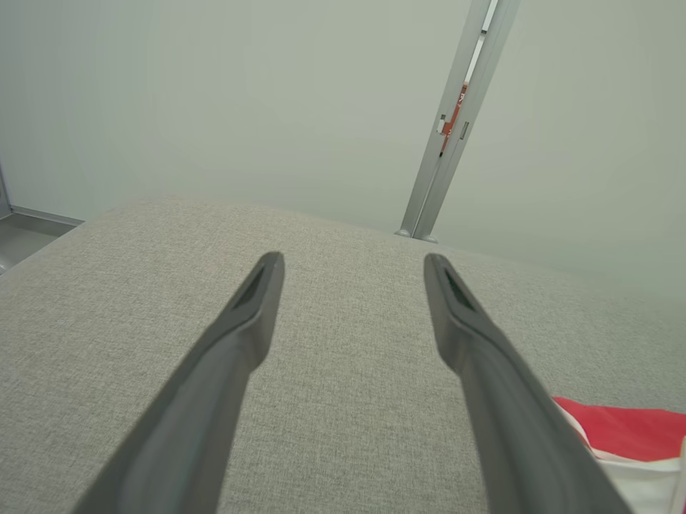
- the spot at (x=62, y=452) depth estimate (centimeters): 18.8
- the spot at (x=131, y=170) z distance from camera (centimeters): 80.1
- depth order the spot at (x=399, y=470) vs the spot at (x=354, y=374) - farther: spot at (x=354, y=374)
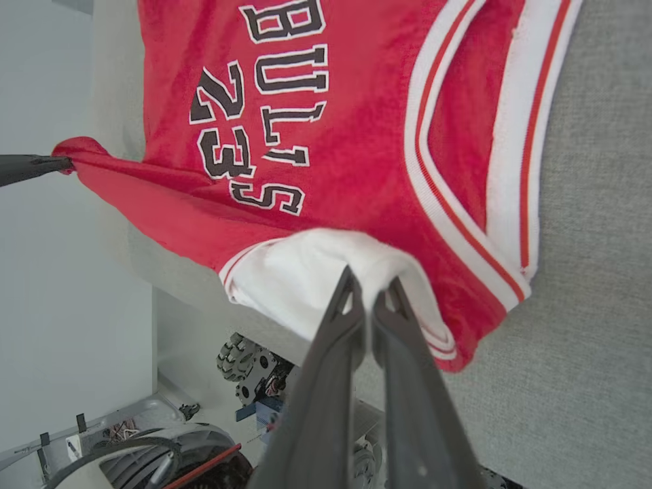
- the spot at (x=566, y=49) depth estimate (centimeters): 13.0
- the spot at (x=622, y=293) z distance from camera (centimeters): 12.8
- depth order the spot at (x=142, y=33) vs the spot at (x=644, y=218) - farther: spot at (x=142, y=33)
